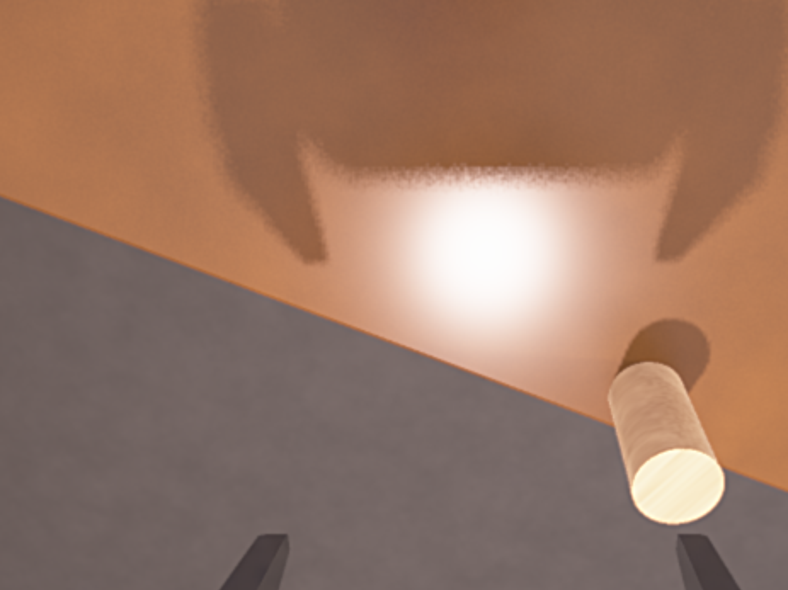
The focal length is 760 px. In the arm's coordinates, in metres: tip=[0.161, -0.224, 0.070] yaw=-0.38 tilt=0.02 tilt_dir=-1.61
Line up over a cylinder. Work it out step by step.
Cylinder: pixel (662, 444)
Where the gripper would land: (487, 349)
Error right in the image ≈ 0.051 m
Error up in the image ≈ -0.006 m
Image right, in the arm's axes = (cos(yaw), sin(yaw)) = (cos(-0.38), sin(-0.38)) = (0.929, -0.371)
Image up, in the arm's axes = (-sin(yaw), cos(yaw)) = (0.371, 0.929)
Move = error right × image right + error up × image up = 0.051 × (0.929, -0.371) + (-0.006) × (0.371, 0.929) = (0.045, -0.024) m
New position = tip + move = (0.161, -0.224) + (0.045, -0.024) = (0.206, -0.248) m
Length of the move = √(0.045² + (-0.024)²) = 0.051 m
Lined up to begin with (within 0.02 m)? 0.051 ≥ 0.02, so no
